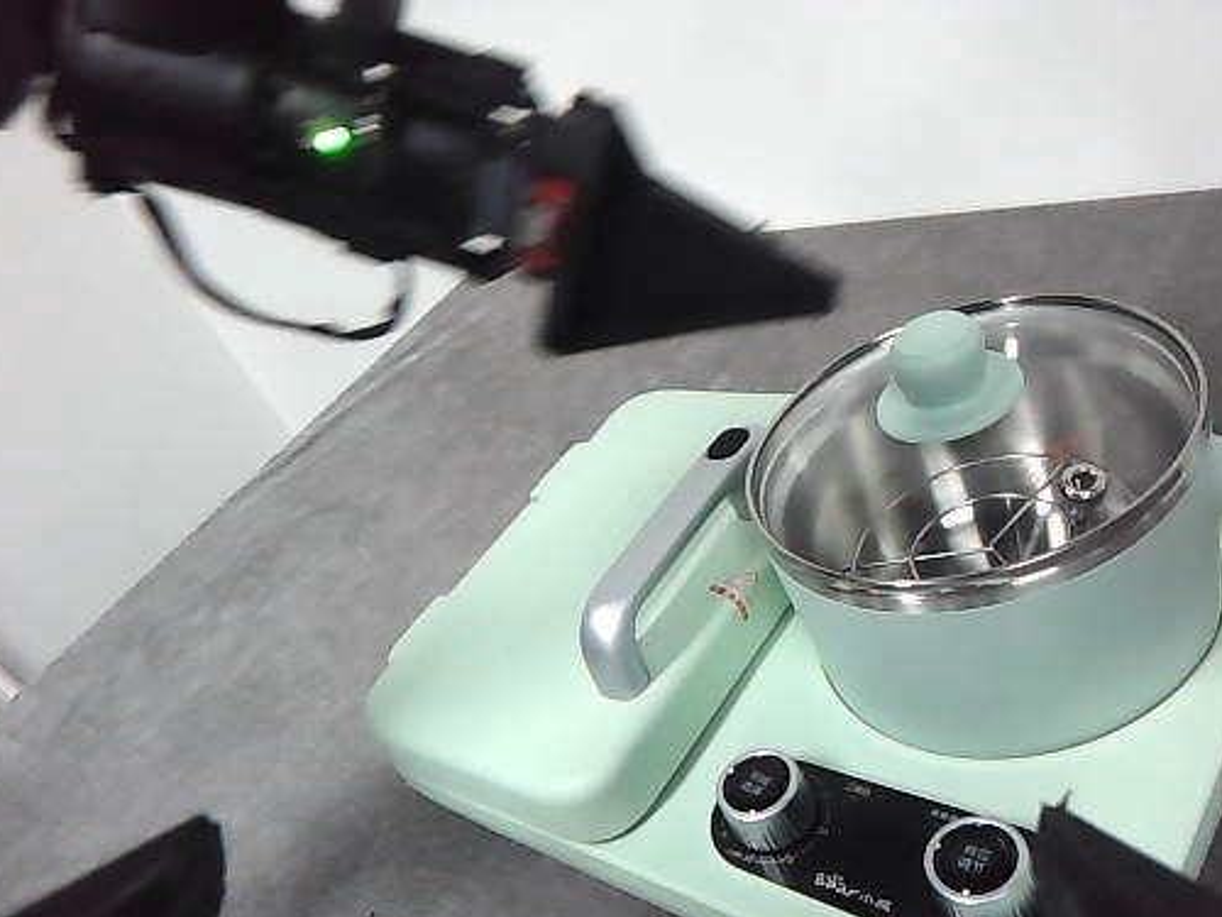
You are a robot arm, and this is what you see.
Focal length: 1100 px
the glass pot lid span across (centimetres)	9.9
